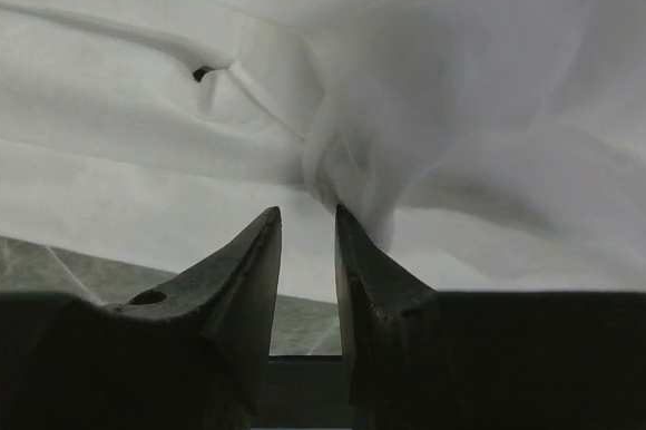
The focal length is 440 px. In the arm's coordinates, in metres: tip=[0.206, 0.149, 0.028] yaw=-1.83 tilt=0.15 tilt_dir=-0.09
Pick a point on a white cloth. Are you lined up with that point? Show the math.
White cloth: at (452, 62)
Going straight down, the gripper lands at: (308, 193)
Offset right in the picture ≈ 0.042 m
Offset up in the picture ≈ 0.053 m
Picture right, in the arm's axes = (cos(yaw), sin(yaw)) = (cos(-1.83), sin(-1.83)) = (-0.256, -0.967)
Picture up, in the arm's axes = (-sin(yaw), cos(yaw)) = (0.967, -0.256)
Move = offset right × picture right + offset up × picture up = 0.042 × (-0.256, -0.967) + 0.053 × (0.967, -0.256) = (0.040, -0.054) m
New position = tip + move = (0.206, 0.149) + (0.040, -0.054) = (0.246, 0.095) m
Distance to move = √(0.040² + (-0.054)²) = 0.067 m
Lined up (within 0.02 m)? 0.067 ≥ 0.02, so no
